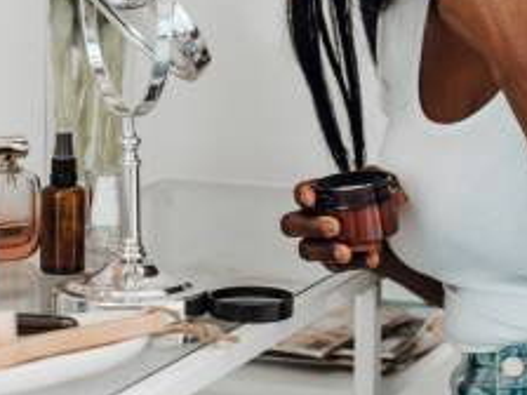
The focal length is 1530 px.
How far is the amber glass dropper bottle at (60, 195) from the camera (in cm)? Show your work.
Endpoints: (68, 131), (62, 276)
Actual size ≈ 13.4 cm
Apparent size = √((68 − 62)² + (276 − 131)²) = 145 px
Distance from the camera = focal length × actual size / apparent size = 1530 × 13.4 / 145 = 141.4 cm
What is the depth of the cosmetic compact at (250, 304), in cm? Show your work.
Endpoints: (207, 304), (294, 304)
Actual size ≈ 7.3 cm
Apparent size = 294 − 207 = 87 px
Distance from the camera = focal length × actual size / apparent size = 1530 × 7.3 / 87 = 128.4 cm
